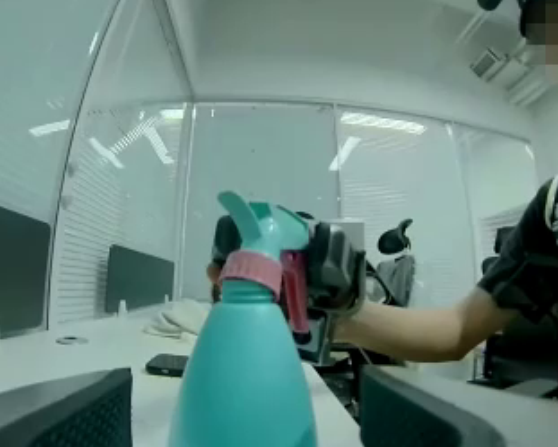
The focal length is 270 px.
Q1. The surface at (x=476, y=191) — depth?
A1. 2.26 metres

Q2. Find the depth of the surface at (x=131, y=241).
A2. 1.04 metres

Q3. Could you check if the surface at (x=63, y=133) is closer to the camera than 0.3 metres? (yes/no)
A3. no

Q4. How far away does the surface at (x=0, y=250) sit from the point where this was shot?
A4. 0.36 metres

